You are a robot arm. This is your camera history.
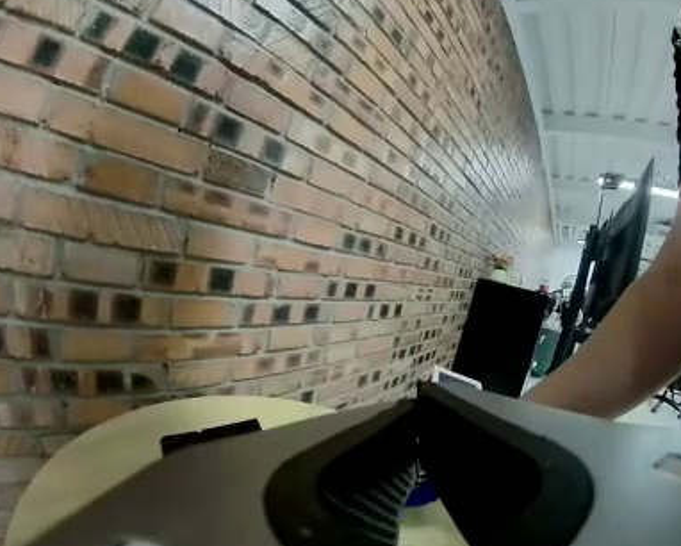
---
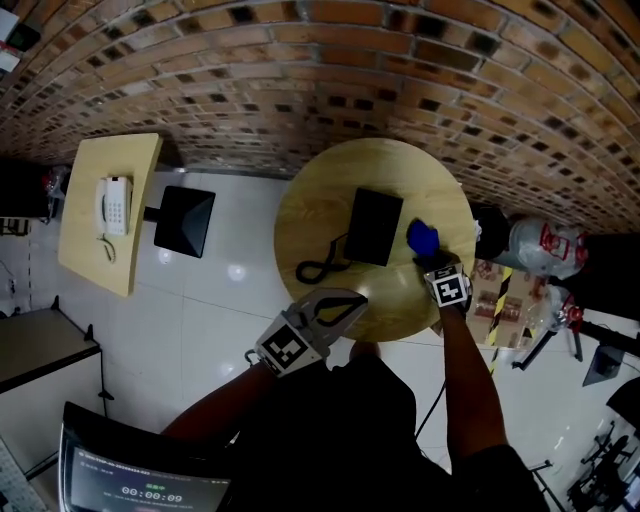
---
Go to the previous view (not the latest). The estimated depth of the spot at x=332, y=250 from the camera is 0.650 m.
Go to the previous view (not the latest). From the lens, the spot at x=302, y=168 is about 0.534 m away.
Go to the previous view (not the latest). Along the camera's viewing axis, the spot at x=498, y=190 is 1.385 m out.
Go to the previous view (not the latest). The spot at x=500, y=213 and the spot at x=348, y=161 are 1.361 m apart.
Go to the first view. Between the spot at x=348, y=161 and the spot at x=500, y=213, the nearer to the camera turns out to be the spot at x=348, y=161.
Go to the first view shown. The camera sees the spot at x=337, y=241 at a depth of 0.654 m.
